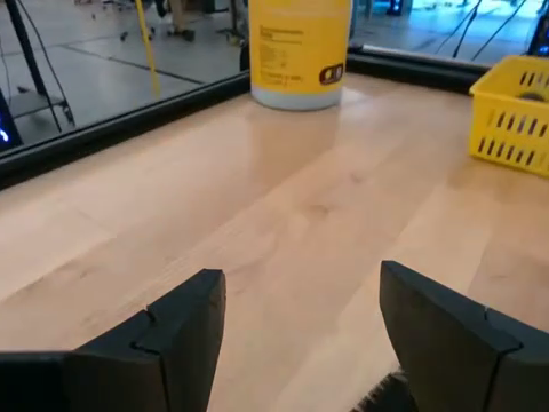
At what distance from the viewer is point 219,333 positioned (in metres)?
0.09

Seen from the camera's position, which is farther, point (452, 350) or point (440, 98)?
point (440, 98)

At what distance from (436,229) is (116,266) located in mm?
195

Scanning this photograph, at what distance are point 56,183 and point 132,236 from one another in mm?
101

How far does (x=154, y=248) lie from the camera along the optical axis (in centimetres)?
21.8

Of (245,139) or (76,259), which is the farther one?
(245,139)

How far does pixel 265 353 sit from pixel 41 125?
2.94 m

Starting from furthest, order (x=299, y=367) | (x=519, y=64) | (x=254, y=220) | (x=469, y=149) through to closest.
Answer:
1. (x=519, y=64)
2. (x=469, y=149)
3. (x=254, y=220)
4. (x=299, y=367)

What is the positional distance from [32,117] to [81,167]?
2939 mm

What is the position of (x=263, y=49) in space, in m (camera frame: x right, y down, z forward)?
(-0.011, -0.161, 0.384)

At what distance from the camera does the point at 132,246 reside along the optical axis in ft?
0.72

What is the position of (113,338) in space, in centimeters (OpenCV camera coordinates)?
(-2.8, 2.3, 6.3)

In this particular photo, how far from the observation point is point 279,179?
0.943 feet

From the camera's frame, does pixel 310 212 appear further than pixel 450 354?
Yes

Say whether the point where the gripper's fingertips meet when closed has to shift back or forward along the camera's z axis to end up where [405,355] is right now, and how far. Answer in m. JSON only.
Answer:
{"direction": "back", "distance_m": 0.020}

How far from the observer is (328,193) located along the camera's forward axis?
0.27 m

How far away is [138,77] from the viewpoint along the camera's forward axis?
140.00 inches

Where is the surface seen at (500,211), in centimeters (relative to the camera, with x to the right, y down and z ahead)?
(15.4, 0.4, 25.4)

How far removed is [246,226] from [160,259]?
5.7 cm

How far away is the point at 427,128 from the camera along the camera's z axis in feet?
1.22

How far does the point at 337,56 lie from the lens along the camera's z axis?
388 mm

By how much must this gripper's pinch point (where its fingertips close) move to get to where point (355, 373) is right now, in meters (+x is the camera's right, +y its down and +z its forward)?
(0.026, 0.050, 0.045)

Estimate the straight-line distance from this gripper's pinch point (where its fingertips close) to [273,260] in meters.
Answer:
0.10

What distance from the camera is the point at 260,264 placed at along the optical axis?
0.21 meters

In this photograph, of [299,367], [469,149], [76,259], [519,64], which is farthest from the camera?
[519,64]

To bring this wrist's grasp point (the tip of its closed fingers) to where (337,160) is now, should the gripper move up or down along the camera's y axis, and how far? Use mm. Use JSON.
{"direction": "up", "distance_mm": 58}

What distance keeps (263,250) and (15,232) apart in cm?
15.9
